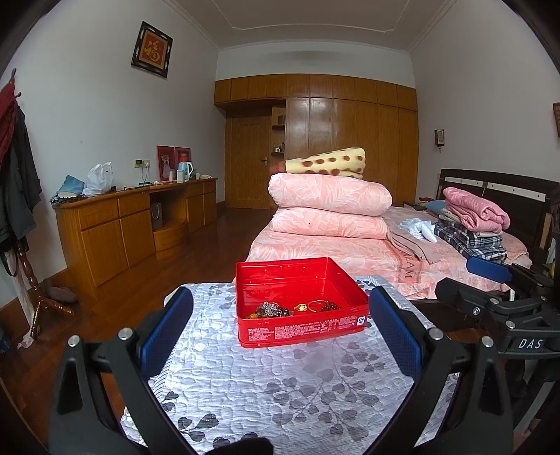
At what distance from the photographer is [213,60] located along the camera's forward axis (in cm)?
296.7

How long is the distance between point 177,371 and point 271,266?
0.345 m

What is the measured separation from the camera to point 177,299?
9.5 cm

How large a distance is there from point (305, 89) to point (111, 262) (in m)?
3.633

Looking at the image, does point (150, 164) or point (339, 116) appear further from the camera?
point (339, 116)

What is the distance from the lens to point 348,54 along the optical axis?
9.084 feet

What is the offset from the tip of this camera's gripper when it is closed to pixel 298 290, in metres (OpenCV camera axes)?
(0.044, 0.118, 0.400)

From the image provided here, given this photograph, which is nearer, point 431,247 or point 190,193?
point 431,247

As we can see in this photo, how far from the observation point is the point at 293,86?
309.9 cm

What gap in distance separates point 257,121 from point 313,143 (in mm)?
1332

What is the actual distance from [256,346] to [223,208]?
388.3 cm

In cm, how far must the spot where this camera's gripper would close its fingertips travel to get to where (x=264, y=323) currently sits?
22.4

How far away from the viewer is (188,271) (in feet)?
5.184

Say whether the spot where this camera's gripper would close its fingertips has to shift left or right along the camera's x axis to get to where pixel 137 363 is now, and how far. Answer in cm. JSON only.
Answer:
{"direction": "left", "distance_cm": 5.4}

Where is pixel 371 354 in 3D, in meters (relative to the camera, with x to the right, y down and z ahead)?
(0.159, 0.219, 0.311)

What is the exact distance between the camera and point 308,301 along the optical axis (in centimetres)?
48.2

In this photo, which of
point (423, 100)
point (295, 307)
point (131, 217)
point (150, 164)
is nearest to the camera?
point (295, 307)

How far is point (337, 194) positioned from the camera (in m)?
1.041

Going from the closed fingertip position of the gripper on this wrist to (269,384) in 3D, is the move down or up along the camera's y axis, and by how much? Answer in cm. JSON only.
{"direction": "down", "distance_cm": 19.4}

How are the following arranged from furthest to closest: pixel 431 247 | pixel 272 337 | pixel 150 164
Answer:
pixel 150 164
pixel 431 247
pixel 272 337

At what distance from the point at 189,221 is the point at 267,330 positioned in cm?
228.5

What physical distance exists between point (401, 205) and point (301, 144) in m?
2.014

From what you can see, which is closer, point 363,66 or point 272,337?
point 272,337

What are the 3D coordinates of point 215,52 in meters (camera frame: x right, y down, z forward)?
(-1.273, -3.402, 2.920)

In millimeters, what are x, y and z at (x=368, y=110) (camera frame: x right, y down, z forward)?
(1465, -2015, 3010)

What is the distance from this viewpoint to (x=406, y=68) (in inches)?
103.39

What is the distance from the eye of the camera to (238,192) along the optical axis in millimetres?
4252
